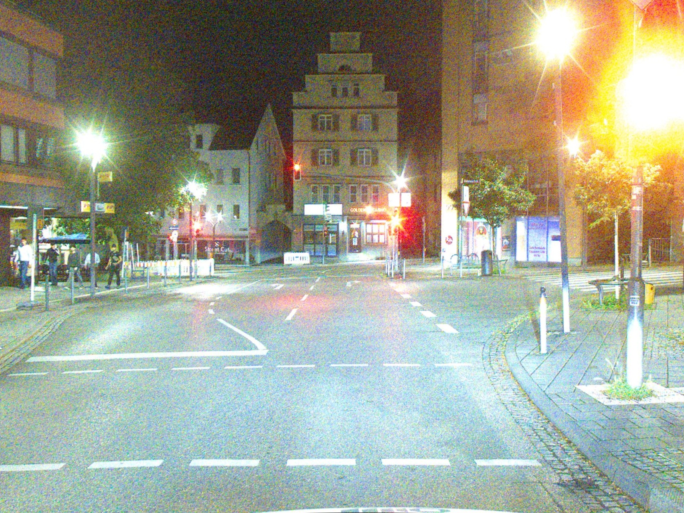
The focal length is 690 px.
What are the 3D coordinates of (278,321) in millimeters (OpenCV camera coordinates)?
(-1415, 1371, 15342)

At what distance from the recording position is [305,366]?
910 cm

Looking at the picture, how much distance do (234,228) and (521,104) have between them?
34184 millimetres

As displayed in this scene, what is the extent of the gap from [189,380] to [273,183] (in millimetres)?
60227

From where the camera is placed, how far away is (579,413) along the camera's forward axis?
636 centimetres

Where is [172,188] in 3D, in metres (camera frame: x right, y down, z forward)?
(-8.07, -3.08, 33.08)

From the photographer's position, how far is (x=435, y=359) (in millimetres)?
9657

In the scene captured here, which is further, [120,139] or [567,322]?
[120,139]

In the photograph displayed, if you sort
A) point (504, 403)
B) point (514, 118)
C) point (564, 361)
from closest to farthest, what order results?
point (504, 403) → point (564, 361) → point (514, 118)

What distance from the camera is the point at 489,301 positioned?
18493mm

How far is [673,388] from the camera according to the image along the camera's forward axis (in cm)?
718

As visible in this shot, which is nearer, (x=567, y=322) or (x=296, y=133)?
(x=567, y=322)

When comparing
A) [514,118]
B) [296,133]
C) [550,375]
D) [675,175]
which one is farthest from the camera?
[296,133]

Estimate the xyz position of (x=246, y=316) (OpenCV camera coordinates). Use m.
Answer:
(-2.26, 1.36, 16.35)

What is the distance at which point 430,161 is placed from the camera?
68387 mm

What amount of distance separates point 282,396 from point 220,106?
2455 inches

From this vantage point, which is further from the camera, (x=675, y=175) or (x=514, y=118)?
(x=514, y=118)

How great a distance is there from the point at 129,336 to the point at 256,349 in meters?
3.30

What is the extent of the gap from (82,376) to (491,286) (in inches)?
669

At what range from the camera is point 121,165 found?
3598 cm

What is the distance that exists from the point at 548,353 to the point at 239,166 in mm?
54004

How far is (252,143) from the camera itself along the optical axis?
6110 cm

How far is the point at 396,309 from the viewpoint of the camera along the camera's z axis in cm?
1734
